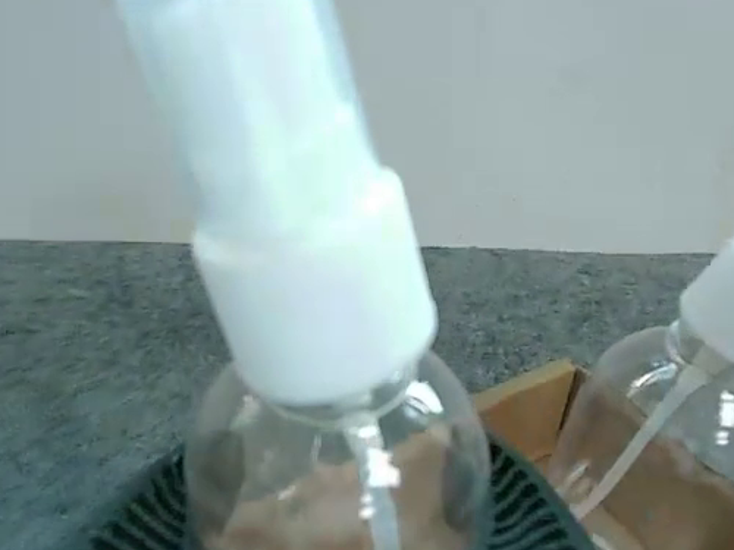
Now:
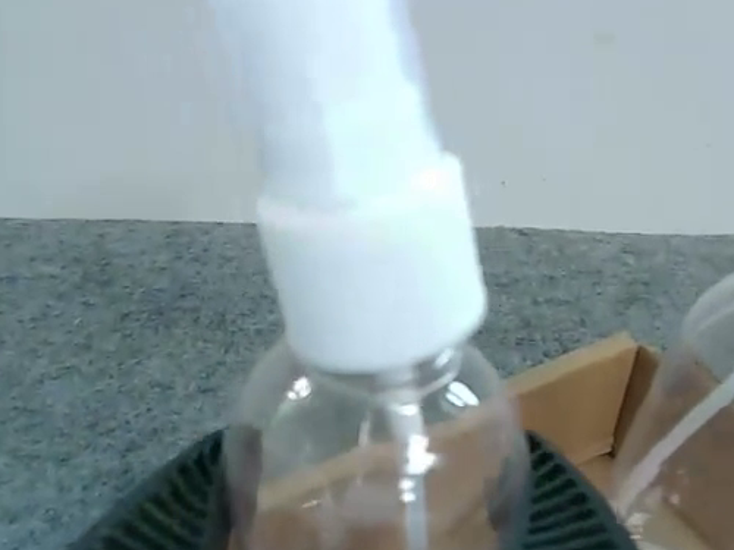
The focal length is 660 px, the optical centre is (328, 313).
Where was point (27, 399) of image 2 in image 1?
[66, 410]
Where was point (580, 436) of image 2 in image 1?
[529, 441]
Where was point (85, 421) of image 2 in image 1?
[117, 428]
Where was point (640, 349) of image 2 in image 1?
[577, 372]
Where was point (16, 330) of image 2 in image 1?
[50, 348]
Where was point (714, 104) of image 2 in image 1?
[660, 144]
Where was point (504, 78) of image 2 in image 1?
[475, 122]
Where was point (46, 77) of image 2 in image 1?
[71, 121]
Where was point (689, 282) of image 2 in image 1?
[636, 300]
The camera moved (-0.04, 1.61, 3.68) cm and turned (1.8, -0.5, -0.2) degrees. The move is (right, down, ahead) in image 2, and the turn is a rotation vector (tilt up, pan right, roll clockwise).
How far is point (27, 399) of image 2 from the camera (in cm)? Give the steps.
In image 1: (66, 410)
Lens distortion: small
Without the rotation = (66, 410) rotated by (-1.8, 0.5, 0.2) degrees = (71, 430)
Shift in x = 71 − 27 = 44 px
Pixels from centre = 71 − 328 = -257 px
Depth = (focal length × move right − pixels from centre × move ahead) / shift = (660 × (-0.04) − (-257) × 3.68) / 44 = (-26.4 − (-945.76)) / 44 = 919.36 / 44 = 20.9 cm
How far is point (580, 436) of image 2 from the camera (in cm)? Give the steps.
In image 1: (529, 441)
Lens distortion: small
Without the rotation = (529, 441) rotated by (-1.8, 0.5, 0.2) degrees = (536, 464)
Shift in x = 536 − 580 = -44 px
Pixels from centre = 536 − 328 = 208 px
Depth = (focal length × move right − pixels from centre × move ahead) / shift = (660 × (-0.04) − 208 × 3.68) / (-44) = (-26.4 − 765.44) / (-44) = -791.84 / (-44) = 18.0 cm
